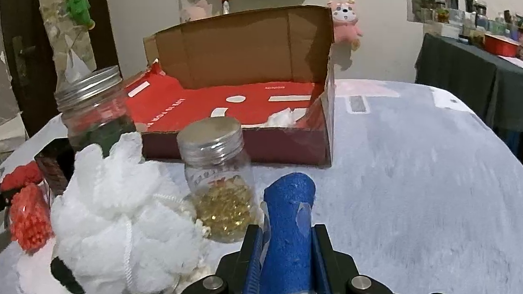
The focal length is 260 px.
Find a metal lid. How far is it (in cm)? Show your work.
Pixel: (213, 140)
Edges: (178, 145), (242, 136)
Apparent size = sqrt((242 - 178)**2 + (145 - 136)**2) = 65 px
Real size ~ 3.8 cm
Depth = focal length * real size / apparent size = 260 * 3.8 / 65 = 15.2 cm
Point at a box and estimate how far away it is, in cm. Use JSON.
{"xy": [285, 43], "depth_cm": 41.5}
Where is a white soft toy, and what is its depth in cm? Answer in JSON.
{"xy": [129, 235], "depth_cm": 10.8}
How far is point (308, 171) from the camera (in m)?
0.234
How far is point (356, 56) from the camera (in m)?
1.205
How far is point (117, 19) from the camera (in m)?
1.226
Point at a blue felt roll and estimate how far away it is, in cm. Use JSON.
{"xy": [290, 197], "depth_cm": 12.2}
